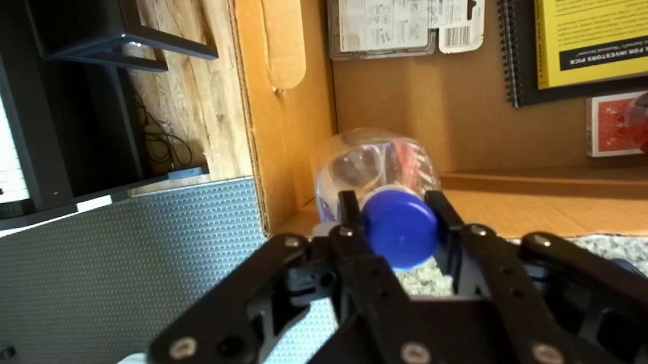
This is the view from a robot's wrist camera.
What's the z-distance of the spot at (153, 211) from the camera?
A. 5.3 ft
B. 15.0 ft
C. 8.9 ft

A

What's the z-distance of the yellow book at (592, 45) from the camera?
A. 2.3 ft
B. 1.2 ft

B

What's the z-distance of the spot at (225, 178) from the camera?
A. 5.0 ft
B. 1.7 ft
C. 2.9 ft

A

What's the z-distance of the spot at (173, 272) from the camera?
A. 2.5 ft
B. 24.8 ft
C. 5.4 ft
D. 11.5 ft

C

